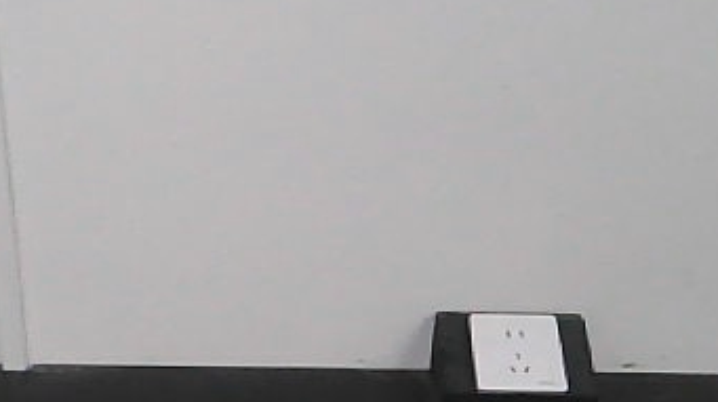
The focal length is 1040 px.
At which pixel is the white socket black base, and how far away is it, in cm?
(531, 365), 99.6 cm
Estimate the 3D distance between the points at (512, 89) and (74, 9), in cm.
40.8
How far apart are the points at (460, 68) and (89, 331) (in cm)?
45.2
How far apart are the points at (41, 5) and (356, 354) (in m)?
0.462
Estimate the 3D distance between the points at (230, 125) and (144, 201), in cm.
11.4
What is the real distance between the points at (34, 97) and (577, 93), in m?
0.506
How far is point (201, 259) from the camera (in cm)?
104.2
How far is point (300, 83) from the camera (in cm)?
96.2
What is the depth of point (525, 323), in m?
1.025
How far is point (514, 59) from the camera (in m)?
0.946
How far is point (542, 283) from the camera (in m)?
1.035
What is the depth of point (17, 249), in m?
1.029
